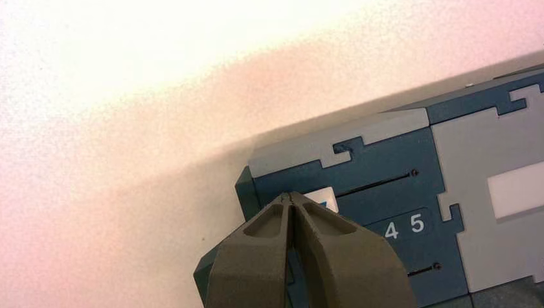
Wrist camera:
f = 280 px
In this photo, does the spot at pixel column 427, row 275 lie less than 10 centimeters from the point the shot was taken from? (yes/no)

no

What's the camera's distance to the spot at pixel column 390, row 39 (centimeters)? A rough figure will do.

23 centimeters

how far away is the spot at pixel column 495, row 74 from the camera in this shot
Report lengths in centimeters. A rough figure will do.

23 centimeters

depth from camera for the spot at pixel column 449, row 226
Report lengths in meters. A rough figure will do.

0.15 meters

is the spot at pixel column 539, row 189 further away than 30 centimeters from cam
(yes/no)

no

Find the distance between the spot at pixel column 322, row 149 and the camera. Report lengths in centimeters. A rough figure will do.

15 centimeters

